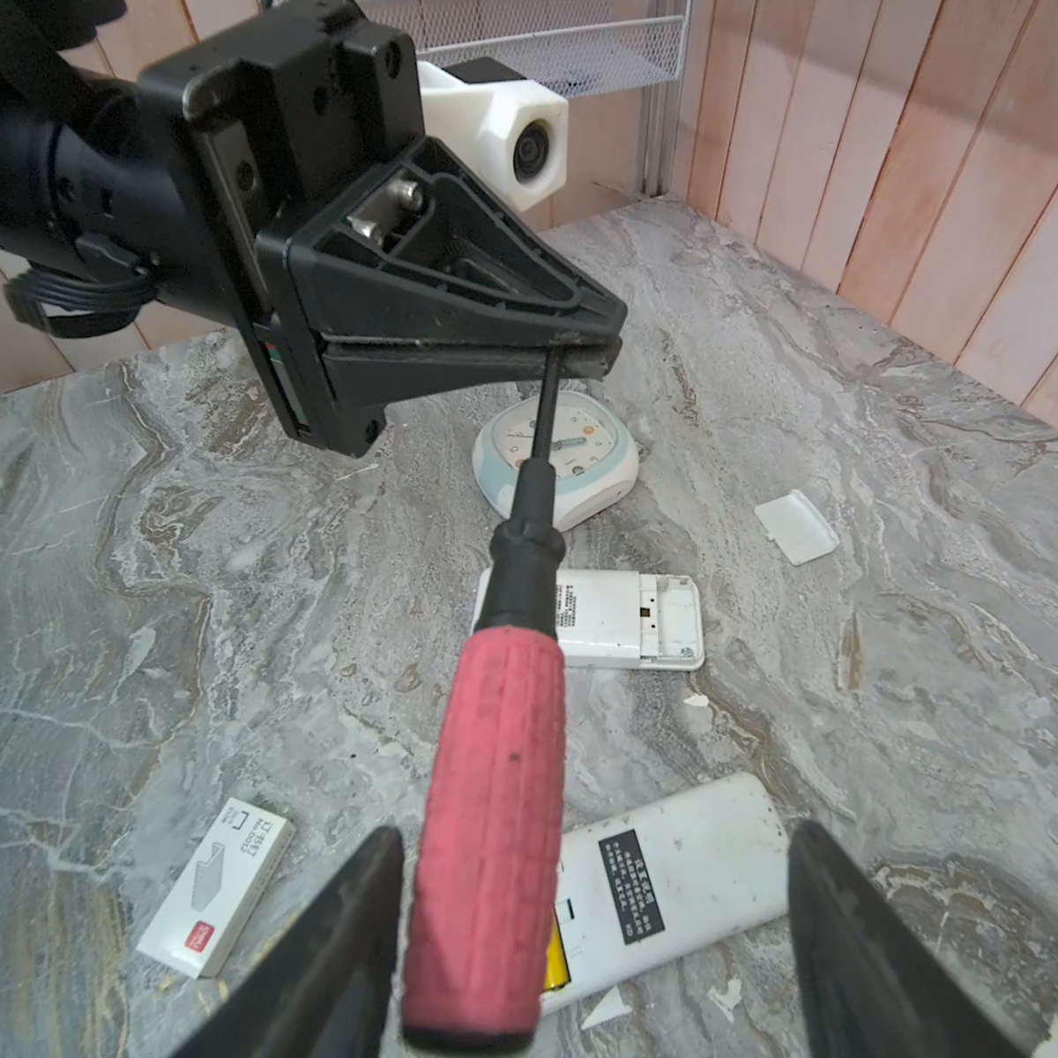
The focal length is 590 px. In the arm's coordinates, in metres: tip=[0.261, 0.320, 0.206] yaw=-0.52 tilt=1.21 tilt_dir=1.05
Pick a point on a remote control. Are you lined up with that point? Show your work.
Remote control: pixel (689, 861)
Where the gripper would land, going straight down: (581, 995)
Gap right in the image: about 0.047 m
Gap up in the image: about 0.043 m
Image right, in the arm's axes = (cos(yaw), sin(yaw)) = (cos(-0.52), sin(-0.52)) = (0.868, -0.497)
Image up, in the arm's axes = (-sin(yaw), cos(yaw)) = (0.497, 0.868)
Move = gap right * image right + gap up * image up = 0.047 * (0.868, -0.497) + 0.043 * (0.497, 0.868) = (0.062, 0.014) m
New position = tip + move = (0.261, 0.320) + (0.062, 0.014) = (0.323, 0.334) m
Length of the move = sqrt(0.062^2 + 0.014^2) = 0.064 m
Lined up (within 0.02 m)? 0.064 >= 0.02, so no
